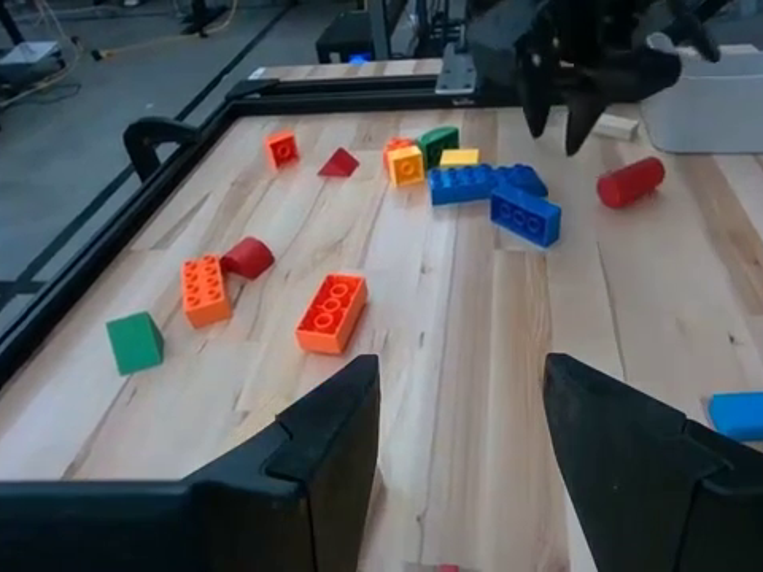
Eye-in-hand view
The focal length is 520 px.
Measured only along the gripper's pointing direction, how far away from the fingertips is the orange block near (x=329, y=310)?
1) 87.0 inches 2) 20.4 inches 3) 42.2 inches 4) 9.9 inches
4)
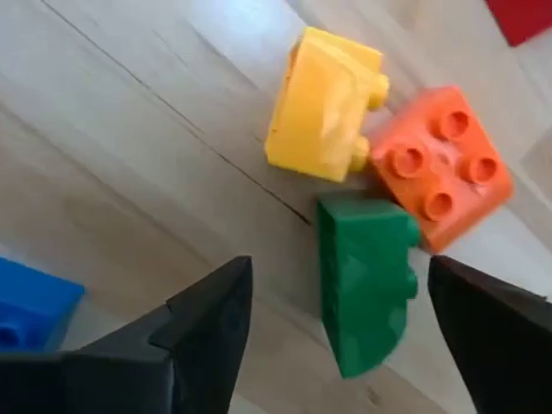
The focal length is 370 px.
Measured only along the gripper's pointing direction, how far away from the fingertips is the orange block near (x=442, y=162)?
0.3 inches.
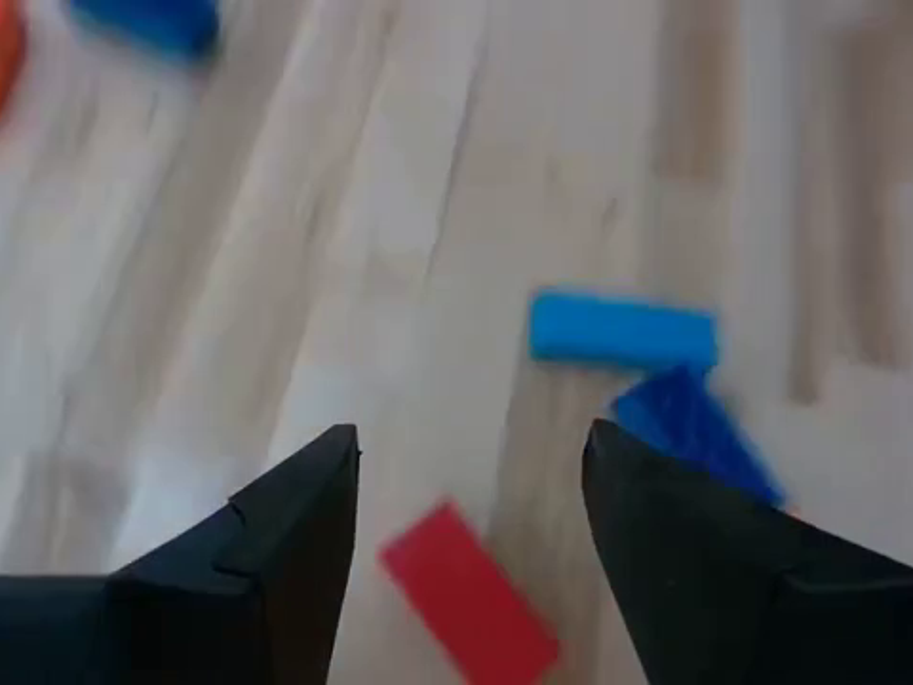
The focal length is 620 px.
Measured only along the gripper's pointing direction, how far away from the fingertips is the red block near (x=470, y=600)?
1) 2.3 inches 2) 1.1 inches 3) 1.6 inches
1)
